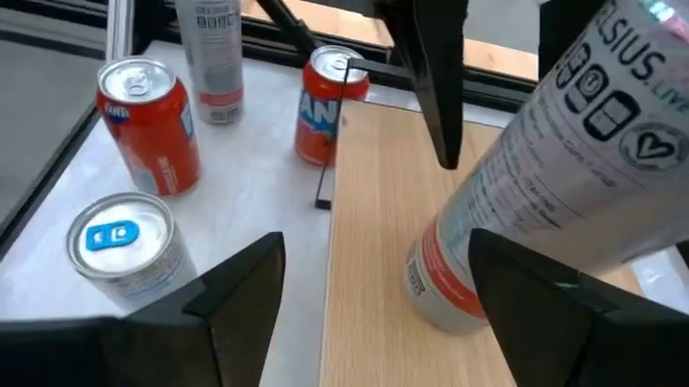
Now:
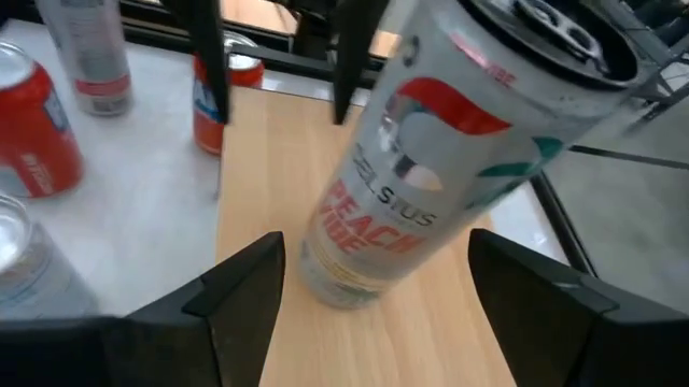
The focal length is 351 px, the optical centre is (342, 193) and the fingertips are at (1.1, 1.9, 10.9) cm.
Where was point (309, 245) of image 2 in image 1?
[419, 263]
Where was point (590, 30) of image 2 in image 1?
out of view
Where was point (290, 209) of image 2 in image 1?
[401, 226]
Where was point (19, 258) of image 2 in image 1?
[162, 254]
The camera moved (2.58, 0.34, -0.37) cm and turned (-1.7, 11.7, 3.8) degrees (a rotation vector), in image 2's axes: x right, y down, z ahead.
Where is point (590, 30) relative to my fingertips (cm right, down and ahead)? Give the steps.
Same point in image 1: out of view, so can't triangulate
Depth by eye ≈ 9.0 cm
Right of the camera ≈ 6.5 cm
Down from the camera ≈ -4.3 cm
Offset = (right, down, depth) − fingertips = (6.5, -4.3, 9.0) − (1.1, 1.9, 10.9) = (5.4, -6.2, -1.9) cm
Is that point where the fingertips would close? no
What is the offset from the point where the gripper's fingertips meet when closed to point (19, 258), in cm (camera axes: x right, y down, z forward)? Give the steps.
Same point in image 1: (162, 254)
Lens distortion: small
Without the rotation = (162, 254) rotated by (1.7, -11.7, -3.8) degrees = (66, 267)
Parallax in x = 66 − 19 = 47 px
Pixels from centre = 66 − 342 = -276 px
Depth = (focal length × move right − pixels from centre × move ahead) ÷ parallax = (351 × 2.58 − (-276) × (-0.37)) ÷ 47 = (905.58 − 102.12) ÷ 47 = 803.46 ÷ 47 = 17.1 cm
Right of the camera ≈ -15.9 cm
Down from the camera ≈ 3.2 cm
Offset = (right, down, depth) − fingertips = (-15.9, 3.2, 17.1) − (1.1, 1.9, 10.9) = (-17.0, 1.3, 6.2) cm
Is that point where the fingertips would close? no
